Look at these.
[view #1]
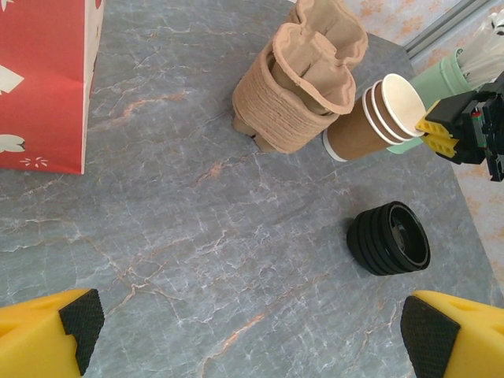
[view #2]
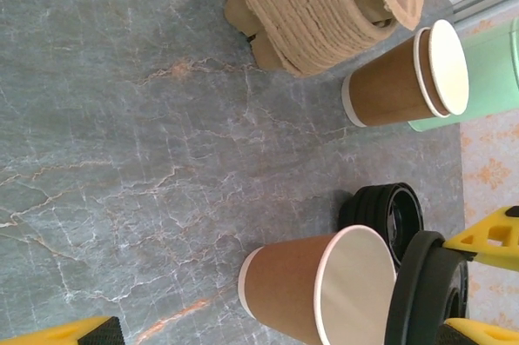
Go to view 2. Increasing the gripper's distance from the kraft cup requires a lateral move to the left.
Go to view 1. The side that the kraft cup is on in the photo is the right.
